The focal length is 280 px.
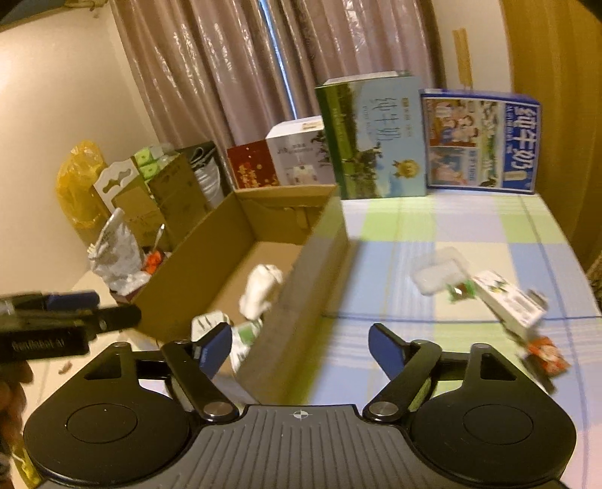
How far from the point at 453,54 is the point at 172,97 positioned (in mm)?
1671

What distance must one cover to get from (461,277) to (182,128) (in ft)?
6.29

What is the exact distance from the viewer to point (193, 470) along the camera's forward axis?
0.121 ft

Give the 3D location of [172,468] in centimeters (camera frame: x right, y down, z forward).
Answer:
(-2.3, 3.8, 3.6)

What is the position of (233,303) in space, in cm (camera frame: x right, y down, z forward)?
(-12.0, 7.9, 48.1)

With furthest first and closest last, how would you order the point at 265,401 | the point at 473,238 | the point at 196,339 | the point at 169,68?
the point at 169,68, the point at 473,238, the point at 196,339, the point at 265,401

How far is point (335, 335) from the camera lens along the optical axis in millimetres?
386

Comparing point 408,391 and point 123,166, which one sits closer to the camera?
point 408,391

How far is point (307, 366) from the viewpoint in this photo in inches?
14.10

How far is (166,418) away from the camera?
4.9 centimetres

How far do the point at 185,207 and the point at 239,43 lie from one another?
0.97 metres

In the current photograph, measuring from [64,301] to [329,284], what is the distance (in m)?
0.36

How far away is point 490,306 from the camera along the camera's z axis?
0.34 meters

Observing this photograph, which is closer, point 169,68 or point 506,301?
point 506,301

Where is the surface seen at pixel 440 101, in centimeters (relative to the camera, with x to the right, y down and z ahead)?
(28.8, -32.5, 46.0)

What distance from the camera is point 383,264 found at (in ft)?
1.53

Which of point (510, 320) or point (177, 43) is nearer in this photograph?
point (510, 320)

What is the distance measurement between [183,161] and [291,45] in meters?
0.83

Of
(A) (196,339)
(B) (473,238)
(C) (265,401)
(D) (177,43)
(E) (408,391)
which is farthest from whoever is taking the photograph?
(D) (177,43)

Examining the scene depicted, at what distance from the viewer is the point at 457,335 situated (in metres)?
0.33

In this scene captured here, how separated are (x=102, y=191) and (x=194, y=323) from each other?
123.3 cm

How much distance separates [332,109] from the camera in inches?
19.75

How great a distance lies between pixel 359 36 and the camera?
1015mm
